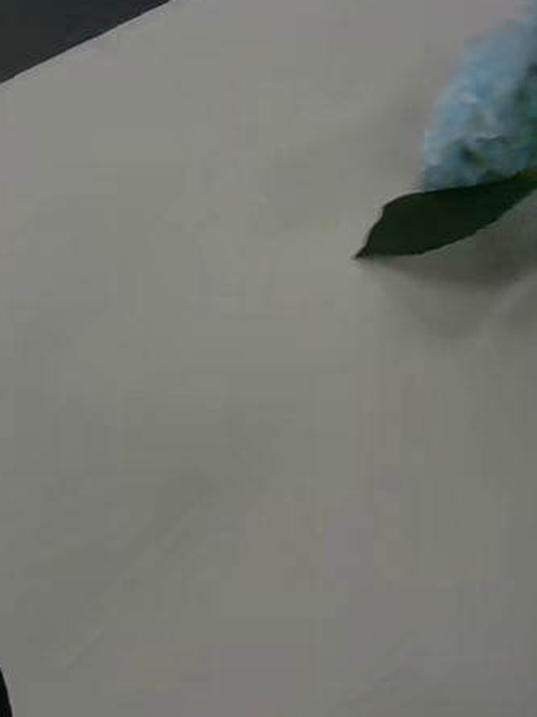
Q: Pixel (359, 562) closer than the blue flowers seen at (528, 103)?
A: yes
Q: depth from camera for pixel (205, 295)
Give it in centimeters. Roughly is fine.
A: I'd say 34 centimeters.
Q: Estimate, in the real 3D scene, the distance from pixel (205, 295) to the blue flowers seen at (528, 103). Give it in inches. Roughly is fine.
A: Around 8 inches, point to point.
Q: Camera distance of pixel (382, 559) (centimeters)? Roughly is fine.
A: Depth: 28 centimeters.
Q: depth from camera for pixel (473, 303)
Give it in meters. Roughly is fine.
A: Somewhere near 0.35 meters.
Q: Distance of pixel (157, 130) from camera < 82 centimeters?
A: yes
